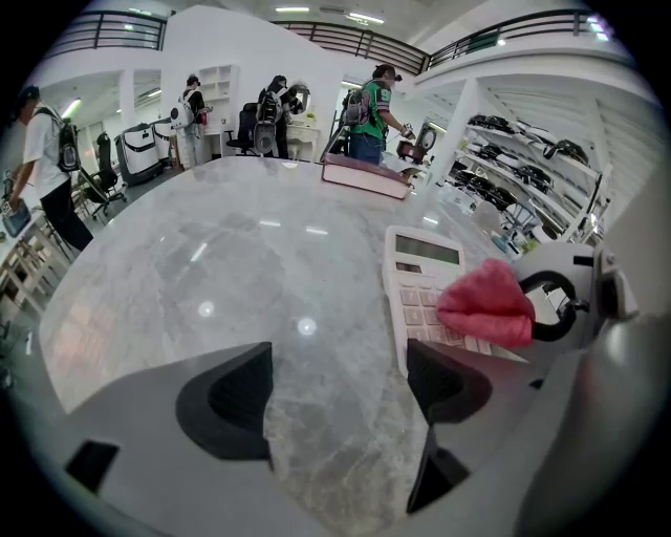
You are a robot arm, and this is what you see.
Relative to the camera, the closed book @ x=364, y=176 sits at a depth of 346 mm.
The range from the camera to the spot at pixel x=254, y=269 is 144 mm.
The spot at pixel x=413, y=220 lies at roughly 318 mm from the camera.
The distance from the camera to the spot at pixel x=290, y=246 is 176 mm.
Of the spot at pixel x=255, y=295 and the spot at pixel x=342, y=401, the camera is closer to the spot at pixel x=342, y=401.
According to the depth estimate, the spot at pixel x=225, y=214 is 191 mm from the camera.
